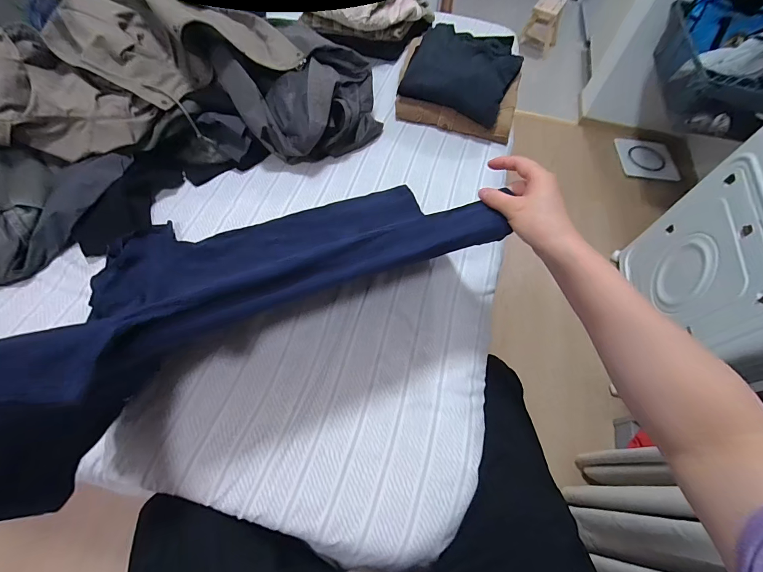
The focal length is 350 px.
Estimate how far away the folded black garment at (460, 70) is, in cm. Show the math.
Endpoints: (415, 49), (511, 85)
Physical size ~ 25.4 cm
Size in pixels = sqrt((511 - 415)**2 + (85 - 49)**2) = 103 px
Distance from the camera = focal length * physical size / size in pixels = 350 * 25.4 / 103 = 86.3 cm
